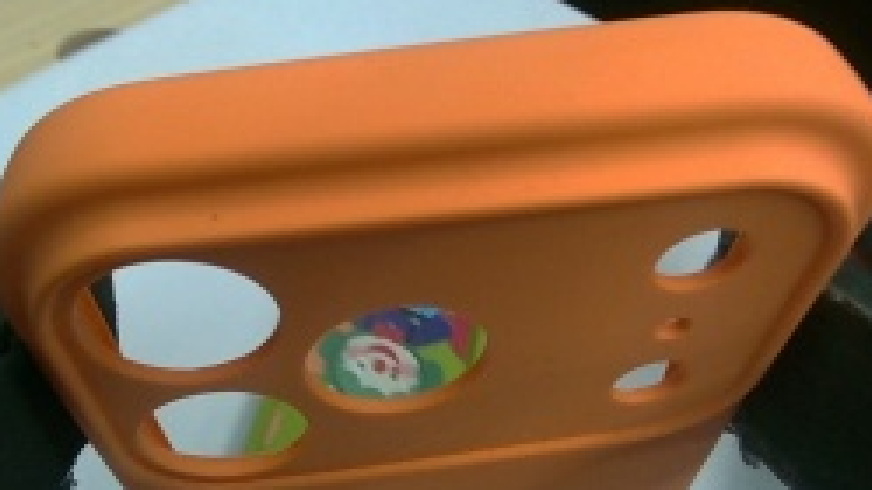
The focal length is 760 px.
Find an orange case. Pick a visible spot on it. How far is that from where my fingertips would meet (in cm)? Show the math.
Where the fingertips would meet: at (412, 257), depth ~ 11.2 cm
Orange case: at (474, 176), depth ~ 5.7 cm
Forward = object depth - fingertip depth = 5.7 - 11.2 = -5.5 cm
Right of the fingertips ~ -0.1 cm
Down from the fingertips ~ -0.9 cm
Straight-line distance = sqrt(forward**2 + right**2 + down**2) = sqrt((-5.5)**2 + (-0.1)**2 + (-0.9)**2) = 5.6 cm
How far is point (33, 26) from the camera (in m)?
0.438
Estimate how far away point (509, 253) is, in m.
0.061
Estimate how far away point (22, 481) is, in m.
0.073
